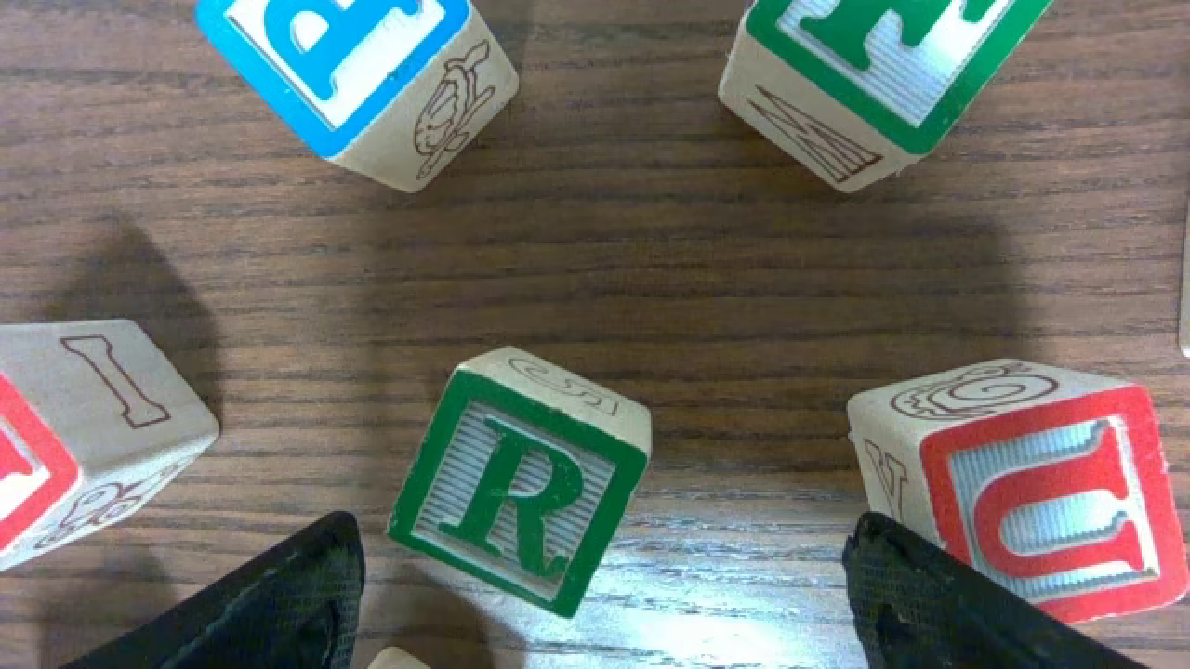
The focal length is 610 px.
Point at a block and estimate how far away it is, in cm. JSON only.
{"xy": [527, 472], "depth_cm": 8.3}
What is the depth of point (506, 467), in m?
0.084
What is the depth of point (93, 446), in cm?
9.3
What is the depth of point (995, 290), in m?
0.106
